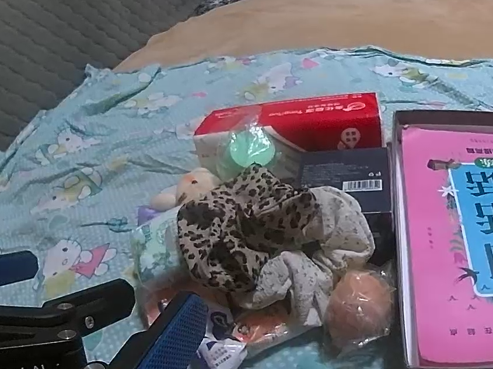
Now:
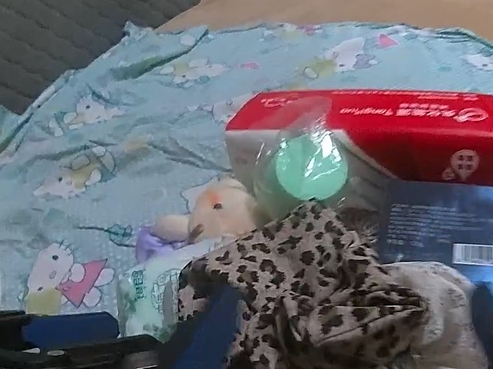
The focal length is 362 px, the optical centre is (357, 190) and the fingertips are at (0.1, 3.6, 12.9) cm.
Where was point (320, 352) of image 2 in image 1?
[261, 232]
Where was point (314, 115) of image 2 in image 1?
[251, 118]
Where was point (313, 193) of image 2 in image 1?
[254, 161]
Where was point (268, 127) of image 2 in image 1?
[222, 130]
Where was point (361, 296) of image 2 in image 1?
[279, 194]
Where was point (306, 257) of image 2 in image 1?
[251, 192]
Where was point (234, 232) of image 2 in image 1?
[208, 189]
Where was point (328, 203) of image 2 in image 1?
[263, 165]
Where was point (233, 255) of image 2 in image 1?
[209, 196]
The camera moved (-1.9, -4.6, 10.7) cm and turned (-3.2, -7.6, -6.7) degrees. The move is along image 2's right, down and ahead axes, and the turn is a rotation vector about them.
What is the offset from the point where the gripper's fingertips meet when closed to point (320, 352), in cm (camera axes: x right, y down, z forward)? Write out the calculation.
Same point in image 1: (261, 232)
Lens distortion: too large to triangulate
Depth by eye ~ 11.0 cm
Right of the camera ~ -1.2 cm
Down from the camera ~ 5.3 cm
Offset = (right, down, depth) - fingertips = (-1.2, 5.3, 11.0) - (0.1, 3.6, 12.9) = (-1.3, 1.7, -1.9) cm
Would closing now pinch that exact spot? maybe
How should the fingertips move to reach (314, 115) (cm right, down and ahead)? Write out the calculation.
Same point in image 1: (251, 118)
Lens distortion: too large to triangulate
Depth by eye ~ 19.6 cm
Right of the camera = (x - centre x) * depth / focal length = (314 - 357) * 19.6 / 362 = -2.3 cm
Down from the camera = (y - centre y) * depth / focal length = (115 - 190) * 19.6 / 362 = -4.1 cm
Offset = (right, down, depth) - fingertips = (-2.3, -4.1, 19.6) - (0.1, 3.6, 12.9) = (-2.4, -7.7, 6.7) cm
Would closing now pinch that exact spot? no
